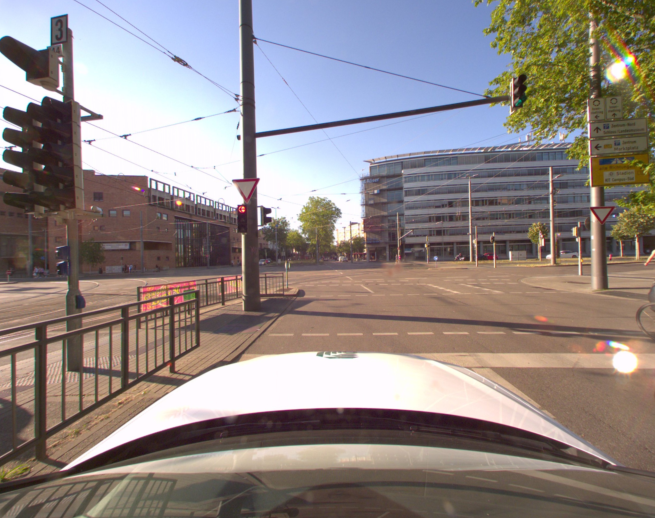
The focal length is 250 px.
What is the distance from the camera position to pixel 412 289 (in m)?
11.5

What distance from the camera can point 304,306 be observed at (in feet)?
26.7

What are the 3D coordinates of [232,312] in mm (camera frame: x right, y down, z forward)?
(-2760, 1533, 7393)

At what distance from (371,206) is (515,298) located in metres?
57.2

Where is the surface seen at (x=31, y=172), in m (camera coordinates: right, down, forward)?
(-3.99, -1.16, 3.47)

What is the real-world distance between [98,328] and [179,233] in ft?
214

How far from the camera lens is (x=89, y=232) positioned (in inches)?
2081

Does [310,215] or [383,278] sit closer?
[383,278]

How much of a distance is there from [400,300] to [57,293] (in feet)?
64.1

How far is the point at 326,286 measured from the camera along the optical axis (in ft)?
44.5

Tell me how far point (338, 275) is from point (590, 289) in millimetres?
15353

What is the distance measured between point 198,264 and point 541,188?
281 ft

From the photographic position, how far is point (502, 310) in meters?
6.84

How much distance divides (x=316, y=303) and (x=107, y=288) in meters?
16.9

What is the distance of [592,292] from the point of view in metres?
9.51

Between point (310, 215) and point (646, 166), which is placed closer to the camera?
point (646, 166)

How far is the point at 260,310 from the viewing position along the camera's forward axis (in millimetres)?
7532

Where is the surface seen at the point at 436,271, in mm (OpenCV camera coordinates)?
(9863, 1094, 22294)

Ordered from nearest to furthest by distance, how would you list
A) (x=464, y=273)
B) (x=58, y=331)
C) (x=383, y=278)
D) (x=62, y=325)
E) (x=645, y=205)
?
(x=58, y=331), (x=62, y=325), (x=645, y=205), (x=383, y=278), (x=464, y=273)

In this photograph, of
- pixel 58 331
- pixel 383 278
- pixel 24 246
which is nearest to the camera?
pixel 58 331

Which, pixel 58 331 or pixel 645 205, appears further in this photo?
pixel 645 205

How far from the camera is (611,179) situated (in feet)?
31.7

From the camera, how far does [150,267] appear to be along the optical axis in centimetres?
5508
